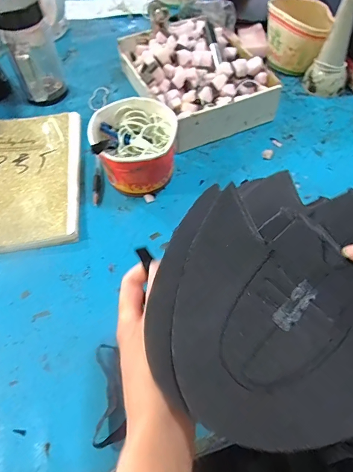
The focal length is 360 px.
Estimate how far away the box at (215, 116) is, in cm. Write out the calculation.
Edges: (118, 53), (278, 104)
True span ≈ 28.4 cm
Apparent span = sqrt((278 - 118)^2 + (104 - 53)^2) = 168 px
Depth = focal length * true span / apparent span = 360 * 28.4 / 168 = 60.9 cm
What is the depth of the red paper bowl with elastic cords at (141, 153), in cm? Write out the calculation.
Edges: (134, 96), (134, 196)
True span ≈ 14.0 cm
Apparent span = 196 - 96 = 100 px
Depth = focal length * true span / apparent span = 360 * 14.0 / 100 = 50.4 cm
